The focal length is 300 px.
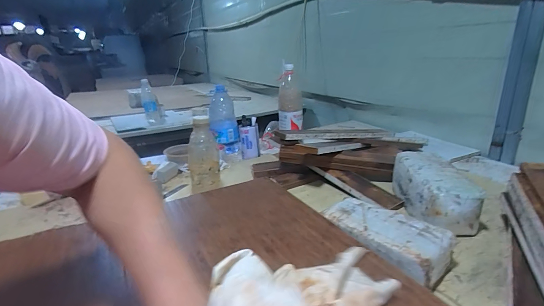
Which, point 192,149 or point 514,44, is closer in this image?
point 192,149

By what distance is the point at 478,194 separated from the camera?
0.547m

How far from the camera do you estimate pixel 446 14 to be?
3.442ft

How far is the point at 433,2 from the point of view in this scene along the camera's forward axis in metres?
1.061

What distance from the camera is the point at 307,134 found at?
2.861 ft

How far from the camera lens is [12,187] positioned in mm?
266

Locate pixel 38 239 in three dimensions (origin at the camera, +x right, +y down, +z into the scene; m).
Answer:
(-0.401, 0.148, 0.516)

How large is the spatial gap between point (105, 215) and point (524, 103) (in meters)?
1.087

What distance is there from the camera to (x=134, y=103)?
2059 millimetres

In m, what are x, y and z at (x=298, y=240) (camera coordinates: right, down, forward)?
(0.044, 0.144, 0.491)

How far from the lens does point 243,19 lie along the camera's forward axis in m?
2.483

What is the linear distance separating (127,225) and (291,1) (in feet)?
6.006

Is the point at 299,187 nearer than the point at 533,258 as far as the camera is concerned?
No

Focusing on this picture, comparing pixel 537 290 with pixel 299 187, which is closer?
pixel 537 290

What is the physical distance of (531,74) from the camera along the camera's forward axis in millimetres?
867

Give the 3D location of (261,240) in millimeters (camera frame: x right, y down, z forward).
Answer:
(-18, 143, 491)

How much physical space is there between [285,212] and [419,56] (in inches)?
46.71

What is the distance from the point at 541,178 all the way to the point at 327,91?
68.54 inches

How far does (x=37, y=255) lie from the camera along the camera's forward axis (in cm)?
48.0

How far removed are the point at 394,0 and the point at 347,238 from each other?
1123mm

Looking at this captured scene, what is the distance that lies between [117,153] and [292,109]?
0.802 meters

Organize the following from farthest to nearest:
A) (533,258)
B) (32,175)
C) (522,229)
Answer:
(522,229) > (533,258) > (32,175)

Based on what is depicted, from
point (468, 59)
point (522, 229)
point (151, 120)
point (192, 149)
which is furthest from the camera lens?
point (151, 120)
